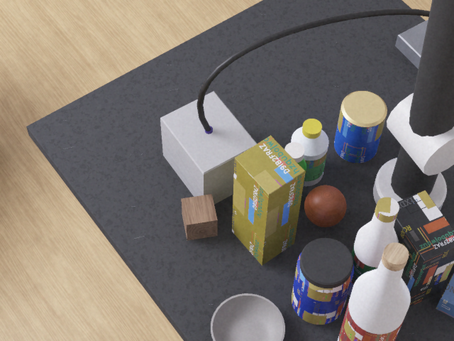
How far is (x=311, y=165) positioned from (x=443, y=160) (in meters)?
0.219

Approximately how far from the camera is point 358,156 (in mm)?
1484

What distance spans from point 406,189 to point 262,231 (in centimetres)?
25.2

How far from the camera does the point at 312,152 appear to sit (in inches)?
55.25

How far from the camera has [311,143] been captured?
139.8 centimetres

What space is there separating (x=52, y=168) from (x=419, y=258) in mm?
1388

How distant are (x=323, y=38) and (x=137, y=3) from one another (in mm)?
1215

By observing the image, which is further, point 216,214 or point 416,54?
point 416,54

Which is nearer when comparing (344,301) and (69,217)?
(344,301)

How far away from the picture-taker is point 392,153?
1.518 metres

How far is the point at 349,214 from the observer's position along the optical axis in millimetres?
1450

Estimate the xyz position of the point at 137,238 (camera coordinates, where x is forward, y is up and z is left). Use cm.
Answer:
(141.9, -10.8, 14.3)

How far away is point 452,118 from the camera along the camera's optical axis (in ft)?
4.098

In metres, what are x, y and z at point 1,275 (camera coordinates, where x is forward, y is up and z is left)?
(2.227, -0.263, 0.564)

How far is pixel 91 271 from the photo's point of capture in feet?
7.340

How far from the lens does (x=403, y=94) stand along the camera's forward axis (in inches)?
62.60

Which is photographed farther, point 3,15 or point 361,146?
point 3,15

